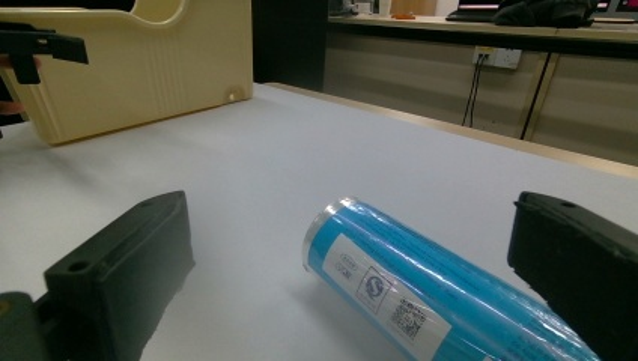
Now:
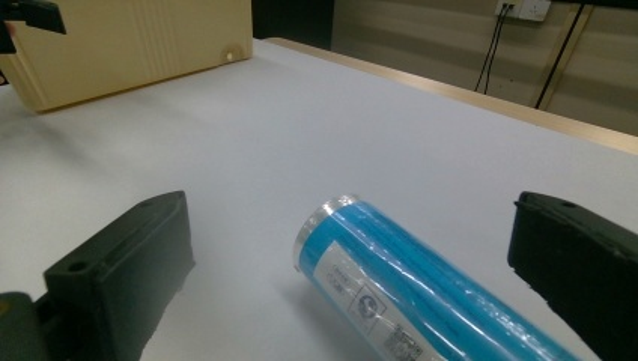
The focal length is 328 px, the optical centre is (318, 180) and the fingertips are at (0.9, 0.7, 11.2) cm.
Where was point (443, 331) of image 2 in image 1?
[443, 297]
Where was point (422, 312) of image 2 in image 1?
[424, 284]
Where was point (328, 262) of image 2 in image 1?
[336, 252]
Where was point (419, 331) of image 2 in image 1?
[422, 300]
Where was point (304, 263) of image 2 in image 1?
[314, 258]
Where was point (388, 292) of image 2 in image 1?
[393, 272]
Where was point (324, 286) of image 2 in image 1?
[332, 276]
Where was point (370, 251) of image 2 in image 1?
[374, 239]
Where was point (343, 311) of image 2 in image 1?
[352, 296]
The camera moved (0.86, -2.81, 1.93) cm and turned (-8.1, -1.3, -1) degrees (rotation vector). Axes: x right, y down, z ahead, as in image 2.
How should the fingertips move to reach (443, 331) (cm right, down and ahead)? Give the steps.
In image 1: (443, 297)
Lens distortion: small
With the camera's turn undone = (443, 297) rotated by (8.1, 1.3, 1) degrees = (445, 250)
Shift in y = 250 - 331 = -81 px
Pixels from centre = 250 - 180 = 70 px
Depth = (focal length * move down - pixels from centre * move ahead) / shift = (328 * (-2.81) - 70 * 1.93) / (-81) = (-921.68 - 135.1) / (-81) = -1056.78 / (-81) = 13.0 cm
Right of the camera = (x - centre x) * depth / focal length = (443 - 318) * 13.0 / 328 = 5.0 cm
Down from the camera = (y - centre y) * depth / focal length = (331 - 180) * 13.0 / 328 = 6.0 cm
From the fingertips = (right, down, depth) - fingertips = (5.0, 6.0, 13.0) - (0.9, 0.7, 11.2) = (4.1, 5.3, 1.8) cm
Between the fingers? no
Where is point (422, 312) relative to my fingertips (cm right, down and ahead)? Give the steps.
In image 1: (424, 284)
Lens distortion: small
With the camera's turn undone = (424, 284) rotated by (8.1, 1.3, 1) degrees = (427, 237)
Shift in y = 237 - 312 = -75 px
Pixels from centre = 237 - 180 = 57 px
Depth = (focal length * move down - pixels from centre * move ahead) / shift = (328 * (-2.81) - 57 * 1.93) / (-75) = (-921.68 - 110.01) / (-75) = -1031.69 / (-75) = 13.8 cm
Right of the camera = (x - centre x) * depth / focal length = (422 - 318) * 13.8 / 328 = 4.4 cm
Down from the camera = (y - centre y) * depth / focal length = (312 - 180) * 13.8 / 328 = 5.6 cm
From the fingertips = (right, down, depth) - fingertips = (4.4, 5.6, 13.8) - (0.9, 0.7, 11.2) = (3.5, 4.9, 2.6) cm
Between the fingers? no
